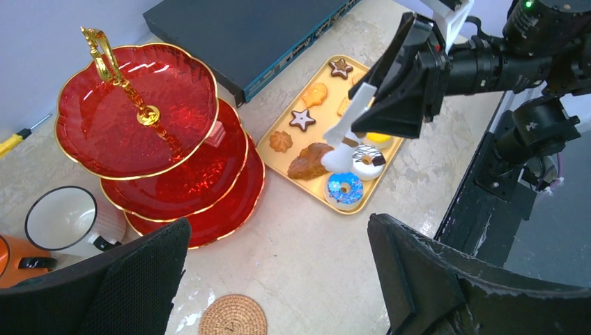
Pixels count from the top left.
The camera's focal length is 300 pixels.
(1) Find the distance between the white mug @ (63, 220) and the camera. Tell me briefly.
Solution: The distance between the lens and the white mug @ (63, 220) is 45.3 centimetres.
(2) For this image, is the camera closer to the blue donut @ (343, 189) or not, when compared with point (100, 92)? Answer yes or no.
Solution: No
(3) Find the distance between point (375, 188) and the camera. Tell me briefly.
Solution: The depth of point (375, 188) is 54.5 centimetres.
(4) How far from the camera would you say the croissant @ (310, 160) is? Tell me briefly.
Solution: The camera is separated from the croissant @ (310, 160) by 53.3 centimetres.
(5) Which is farther out, point (29, 269) or point (559, 147)? Tell me briefly.
Solution: When point (29, 269) and point (559, 147) are compared by camera distance, the farther is point (559, 147).
(6) Along the viewing direction, how far away is point (33, 50)? Tell me briefly.
Solution: The distance between the lens and point (33, 50) is 50.5 centimetres.
(7) Camera distance of point (194, 260)? Tell me briefly.
Solution: The estimated depth of point (194, 260) from the camera is 47.7 centimetres.
